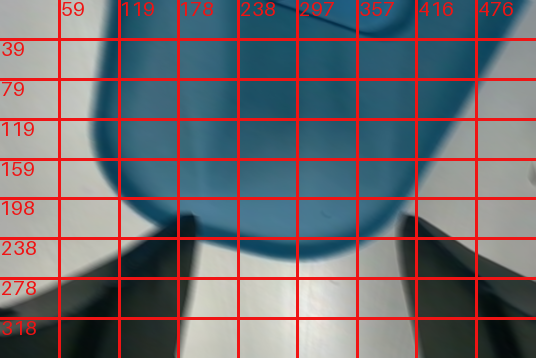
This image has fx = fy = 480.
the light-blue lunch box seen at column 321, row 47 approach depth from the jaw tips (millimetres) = 29
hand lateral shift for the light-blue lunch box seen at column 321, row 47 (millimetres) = right: 7
